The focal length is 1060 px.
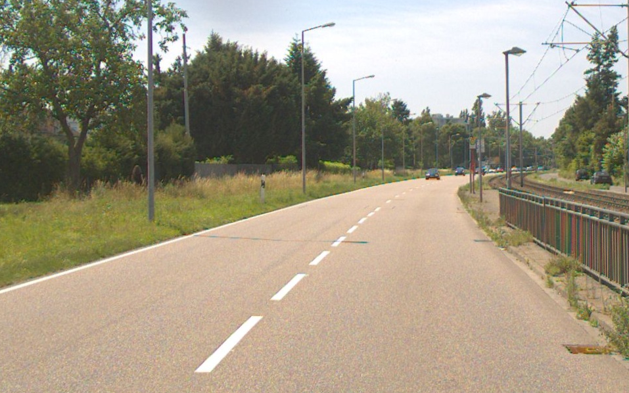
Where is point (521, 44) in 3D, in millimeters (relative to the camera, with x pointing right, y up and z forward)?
(5640, 3961, 28520)

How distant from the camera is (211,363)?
8.35 meters

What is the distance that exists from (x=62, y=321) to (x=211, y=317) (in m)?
1.44

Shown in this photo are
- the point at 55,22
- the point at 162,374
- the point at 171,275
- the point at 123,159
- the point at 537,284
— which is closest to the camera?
the point at 162,374

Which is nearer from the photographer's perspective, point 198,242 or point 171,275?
point 171,275

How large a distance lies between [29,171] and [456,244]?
101 feet

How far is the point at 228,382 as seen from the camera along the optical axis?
7.64 meters

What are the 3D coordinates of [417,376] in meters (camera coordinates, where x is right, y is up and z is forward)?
(0.76, -1.27, 7.82)

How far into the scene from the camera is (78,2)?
147 ft

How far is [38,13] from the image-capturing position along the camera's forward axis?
42668 millimetres

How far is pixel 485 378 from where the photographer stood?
771cm

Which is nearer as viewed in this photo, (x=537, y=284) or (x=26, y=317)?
(x=26, y=317)

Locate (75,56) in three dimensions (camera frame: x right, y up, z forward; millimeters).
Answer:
(-9758, 5484, 44735)

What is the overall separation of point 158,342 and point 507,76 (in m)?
20.9

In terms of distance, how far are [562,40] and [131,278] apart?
26.1 meters

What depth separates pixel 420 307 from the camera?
37.8 feet

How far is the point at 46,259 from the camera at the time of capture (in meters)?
16.4

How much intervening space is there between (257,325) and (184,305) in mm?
1785

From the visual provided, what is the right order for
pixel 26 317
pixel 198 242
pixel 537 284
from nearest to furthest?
pixel 26 317 < pixel 537 284 < pixel 198 242

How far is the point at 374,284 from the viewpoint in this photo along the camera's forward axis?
45.1 ft

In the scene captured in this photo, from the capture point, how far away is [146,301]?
12.3 metres

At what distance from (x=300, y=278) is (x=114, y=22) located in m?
35.9

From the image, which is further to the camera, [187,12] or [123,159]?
[123,159]
